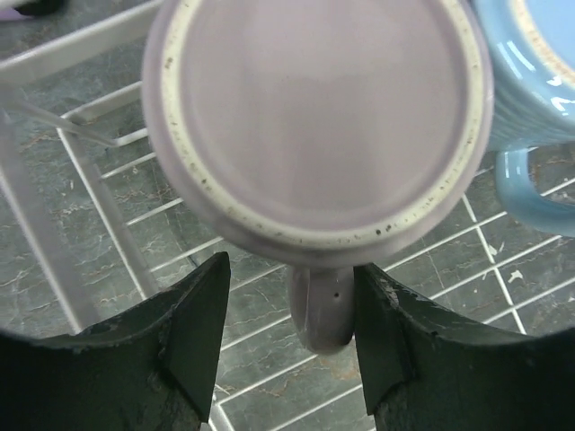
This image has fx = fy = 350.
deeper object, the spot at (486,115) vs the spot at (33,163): the spot at (33,163)
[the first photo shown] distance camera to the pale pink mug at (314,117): 9.7 cm
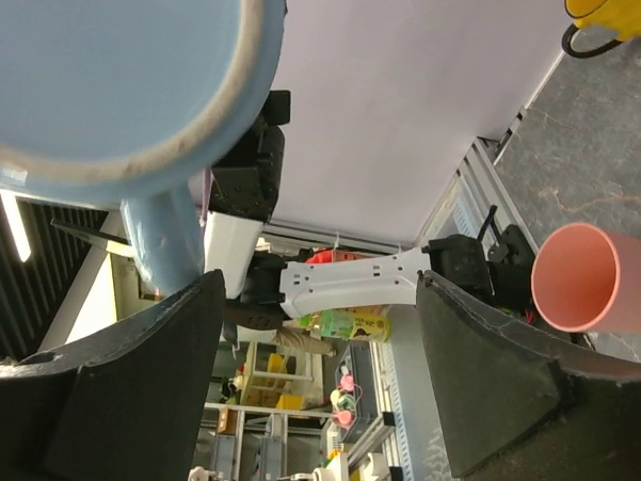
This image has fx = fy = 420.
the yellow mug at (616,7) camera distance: 40.2 cm
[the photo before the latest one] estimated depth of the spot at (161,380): 7.2 cm
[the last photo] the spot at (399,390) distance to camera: 88.3 cm
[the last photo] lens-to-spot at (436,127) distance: 72.7 cm
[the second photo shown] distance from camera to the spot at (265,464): 346.2 cm
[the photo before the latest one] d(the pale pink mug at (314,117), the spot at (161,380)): 7.4 cm
